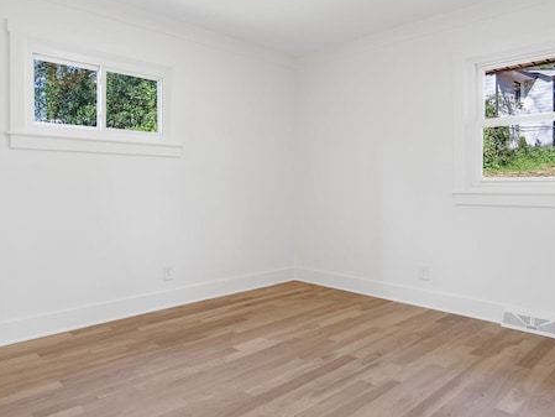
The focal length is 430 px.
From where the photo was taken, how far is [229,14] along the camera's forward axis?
3776 mm

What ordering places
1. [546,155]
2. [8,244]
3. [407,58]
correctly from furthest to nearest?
[407,58] → [546,155] → [8,244]

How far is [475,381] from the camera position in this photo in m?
2.55

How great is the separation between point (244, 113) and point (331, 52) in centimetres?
118

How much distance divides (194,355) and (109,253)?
4.06 ft

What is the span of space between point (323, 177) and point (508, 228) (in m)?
1.92

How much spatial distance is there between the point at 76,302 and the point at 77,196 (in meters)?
0.83

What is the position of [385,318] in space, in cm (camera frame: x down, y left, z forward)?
(91, -88, 369)

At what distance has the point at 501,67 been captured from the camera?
376 centimetres

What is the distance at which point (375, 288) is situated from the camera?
4.44 metres

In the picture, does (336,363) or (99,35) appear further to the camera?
(99,35)

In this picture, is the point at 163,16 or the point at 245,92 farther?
the point at 245,92

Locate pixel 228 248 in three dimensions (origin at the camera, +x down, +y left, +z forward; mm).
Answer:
(406, 518, 4458)

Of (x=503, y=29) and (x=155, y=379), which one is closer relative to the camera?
(x=155, y=379)

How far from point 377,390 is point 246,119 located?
3.08 meters

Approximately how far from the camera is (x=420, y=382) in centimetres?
251

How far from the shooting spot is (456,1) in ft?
12.0

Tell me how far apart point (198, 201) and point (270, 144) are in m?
1.19

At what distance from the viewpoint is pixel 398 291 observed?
4277 millimetres

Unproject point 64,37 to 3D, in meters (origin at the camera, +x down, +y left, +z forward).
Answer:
(-1.31, 1.63, 3.19)

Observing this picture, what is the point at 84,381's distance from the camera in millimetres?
2395

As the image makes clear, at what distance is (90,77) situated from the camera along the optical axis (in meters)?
3.48

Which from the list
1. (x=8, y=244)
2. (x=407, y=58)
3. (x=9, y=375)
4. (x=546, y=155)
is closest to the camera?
(x=9, y=375)
